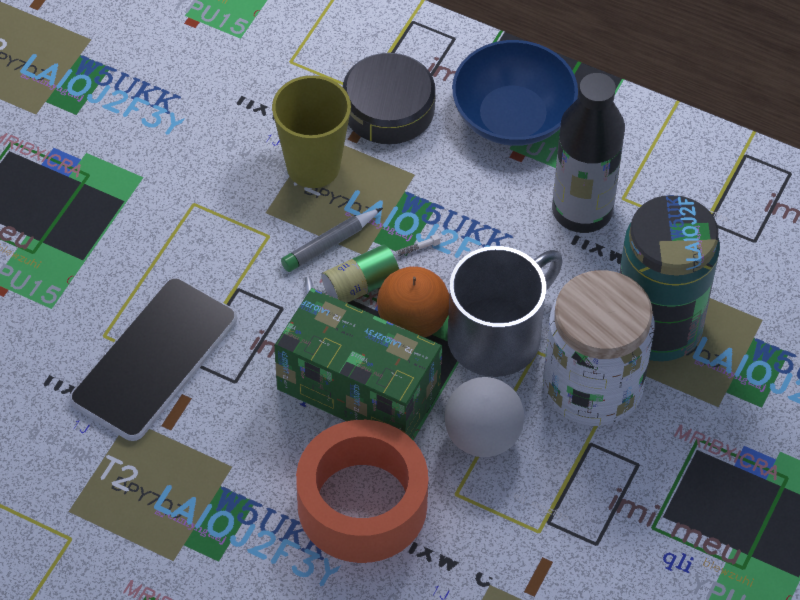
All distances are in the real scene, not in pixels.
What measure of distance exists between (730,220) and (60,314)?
60.1 centimetres

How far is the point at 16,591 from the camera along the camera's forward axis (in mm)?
2014

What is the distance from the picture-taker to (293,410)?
2.109 metres

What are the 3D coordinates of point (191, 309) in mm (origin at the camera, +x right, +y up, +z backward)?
(-181, -8, -2154)

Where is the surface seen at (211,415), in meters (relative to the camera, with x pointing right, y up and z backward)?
(-0.160, -0.098, -2.106)

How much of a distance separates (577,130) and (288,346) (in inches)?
12.11

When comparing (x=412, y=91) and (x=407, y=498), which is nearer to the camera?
(x=407, y=498)

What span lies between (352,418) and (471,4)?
5.093 feet

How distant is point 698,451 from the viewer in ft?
6.861

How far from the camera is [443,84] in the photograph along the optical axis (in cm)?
230.2

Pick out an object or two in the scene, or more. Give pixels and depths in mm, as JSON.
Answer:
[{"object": "battery", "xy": [360, 274], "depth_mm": 2148}, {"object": "jar", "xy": [598, 348], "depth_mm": 2004}]

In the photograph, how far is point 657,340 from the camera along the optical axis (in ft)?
6.906

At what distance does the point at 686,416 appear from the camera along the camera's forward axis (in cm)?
211.0

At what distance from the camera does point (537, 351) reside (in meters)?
2.143

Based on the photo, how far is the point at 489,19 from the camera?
139.11 inches

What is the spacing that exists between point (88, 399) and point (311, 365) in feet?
0.654

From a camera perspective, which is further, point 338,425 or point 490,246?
point 490,246

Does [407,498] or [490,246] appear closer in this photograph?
[407,498]
